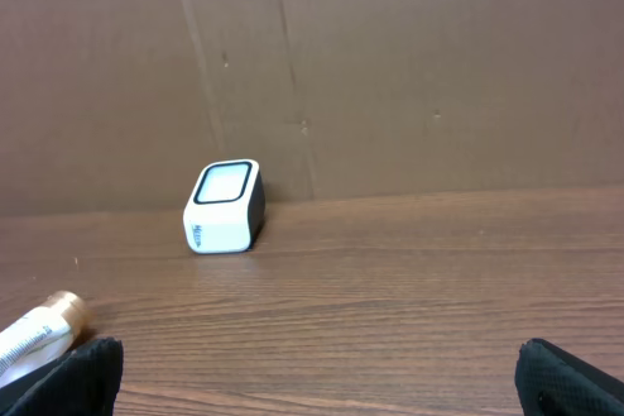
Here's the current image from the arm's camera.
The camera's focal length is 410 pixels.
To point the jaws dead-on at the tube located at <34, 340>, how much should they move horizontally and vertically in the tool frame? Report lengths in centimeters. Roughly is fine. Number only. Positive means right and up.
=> [-25, -19]
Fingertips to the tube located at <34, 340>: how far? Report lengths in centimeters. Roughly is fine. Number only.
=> 38
